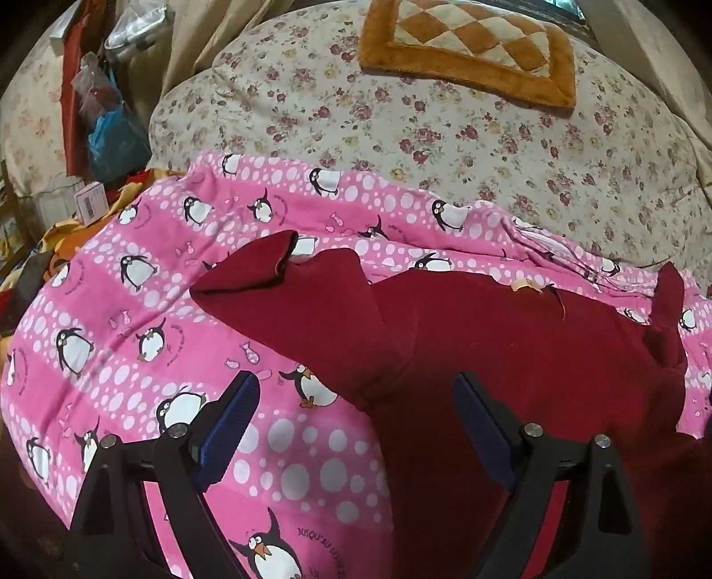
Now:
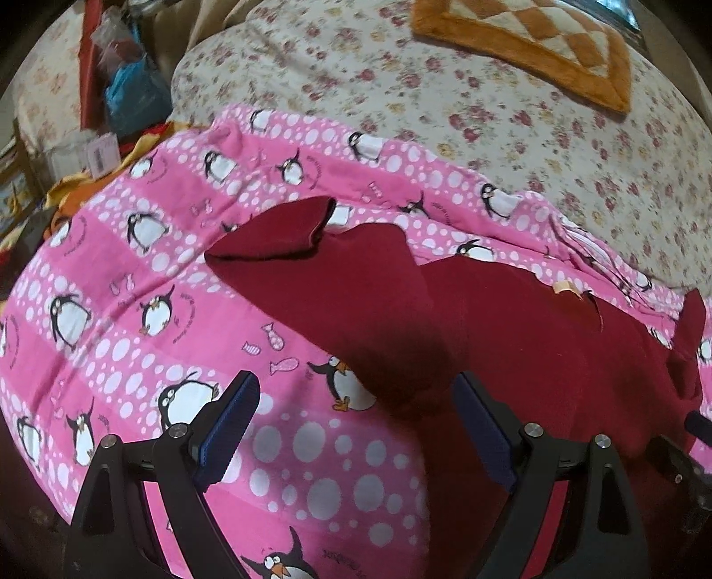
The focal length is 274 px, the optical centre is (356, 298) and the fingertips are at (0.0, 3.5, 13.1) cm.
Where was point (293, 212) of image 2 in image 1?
[262, 247]
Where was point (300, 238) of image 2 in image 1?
[269, 269]
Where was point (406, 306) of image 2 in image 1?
[360, 318]
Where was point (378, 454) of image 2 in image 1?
[340, 441]
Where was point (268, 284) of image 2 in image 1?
[245, 310]
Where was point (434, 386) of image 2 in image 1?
[383, 381]
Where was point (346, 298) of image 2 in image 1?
[306, 315]
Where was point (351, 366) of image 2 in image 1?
[315, 371]
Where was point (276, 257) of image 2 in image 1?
[250, 287]
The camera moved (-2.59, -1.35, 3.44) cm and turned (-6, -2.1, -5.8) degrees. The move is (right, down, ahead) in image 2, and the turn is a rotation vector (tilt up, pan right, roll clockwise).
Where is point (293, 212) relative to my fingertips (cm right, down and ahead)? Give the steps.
Match in image 1: (262, 247)
Lens distortion: too large to triangulate
Estimated depth ≈ 26.3 cm
Right of the camera ≈ -6.3 cm
Down from the camera ≈ -8.8 cm
Offset = (right, down, depth) − fingertips = (-6.3, -8.8, 26.3) − (0.0, 3.5, 13.1) = (-6.3, -12.3, 13.2) cm
Between the fingers? no
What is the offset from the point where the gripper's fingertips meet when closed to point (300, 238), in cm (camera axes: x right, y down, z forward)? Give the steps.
Match in image 1: (269, 269)
Lens distortion: too large to triangulate
Estimated depth ≈ 23.1 cm
Right of the camera ≈ -4.8 cm
Down from the camera ≈ -5.3 cm
Offset = (right, down, depth) − fingertips = (-4.8, -5.3, 23.1) − (0.0, 3.5, 13.1) = (-4.8, -8.8, 10.0) cm
Between the fingers? no
